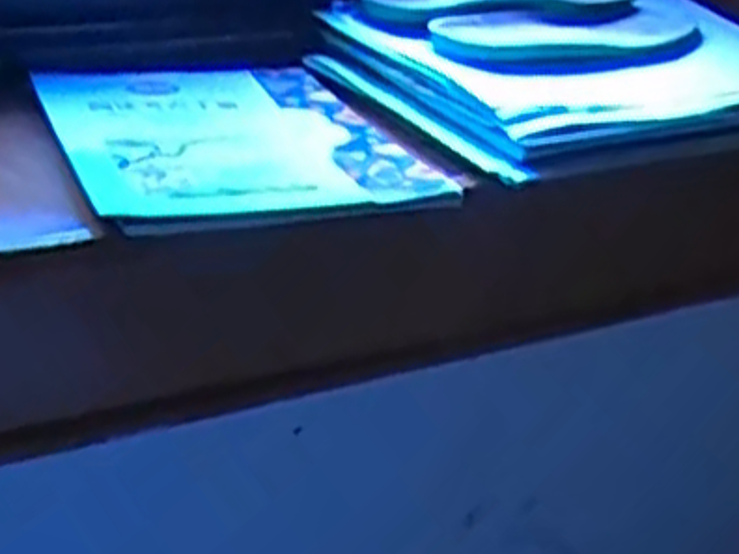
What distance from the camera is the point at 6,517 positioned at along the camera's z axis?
23.44 inches

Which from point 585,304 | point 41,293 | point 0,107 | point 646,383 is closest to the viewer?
point 41,293

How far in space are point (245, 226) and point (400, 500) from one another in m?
0.281

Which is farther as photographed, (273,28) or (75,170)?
(273,28)

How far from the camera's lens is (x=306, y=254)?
1.954 ft

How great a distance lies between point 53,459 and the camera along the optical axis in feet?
1.930

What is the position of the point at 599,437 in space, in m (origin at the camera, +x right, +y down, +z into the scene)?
(0.164, 0.115, 0.850)

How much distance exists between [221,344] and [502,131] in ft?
0.653

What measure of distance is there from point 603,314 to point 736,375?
18.0cm

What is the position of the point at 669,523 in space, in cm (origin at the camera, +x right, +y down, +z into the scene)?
(24.1, 19.9, 96.5)

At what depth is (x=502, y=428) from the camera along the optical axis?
785mm

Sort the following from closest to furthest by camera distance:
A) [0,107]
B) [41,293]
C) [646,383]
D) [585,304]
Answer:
[41,293] < [0,107] < [585,304] < [646,383]

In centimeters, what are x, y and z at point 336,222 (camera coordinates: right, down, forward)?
(-1.7, -2.7, 59.2)

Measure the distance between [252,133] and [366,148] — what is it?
0.212ft

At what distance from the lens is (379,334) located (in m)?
0.659

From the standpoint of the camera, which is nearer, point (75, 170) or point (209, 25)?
point (75, 170)

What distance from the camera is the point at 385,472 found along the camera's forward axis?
29.53 inches

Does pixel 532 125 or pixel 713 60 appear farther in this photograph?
pixel 713 60

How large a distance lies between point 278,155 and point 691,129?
251mm

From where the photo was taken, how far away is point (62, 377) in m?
0.567

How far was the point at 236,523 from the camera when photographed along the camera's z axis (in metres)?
0.705

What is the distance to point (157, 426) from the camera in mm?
612

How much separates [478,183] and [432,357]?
11.8 cm
